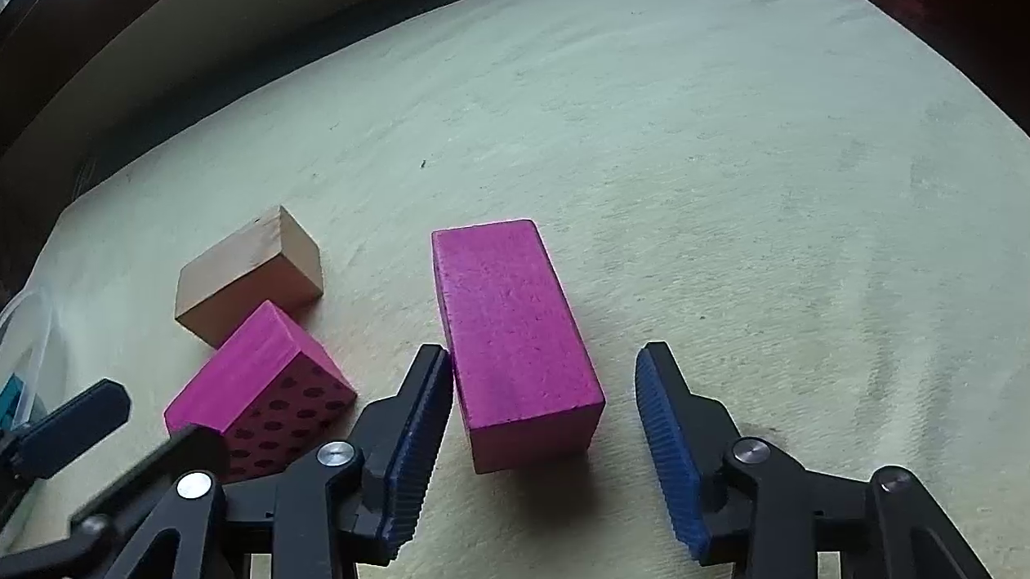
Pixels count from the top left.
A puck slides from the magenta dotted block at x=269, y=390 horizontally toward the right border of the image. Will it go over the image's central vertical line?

yes

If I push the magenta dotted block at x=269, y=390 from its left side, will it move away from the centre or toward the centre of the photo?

toward the centre

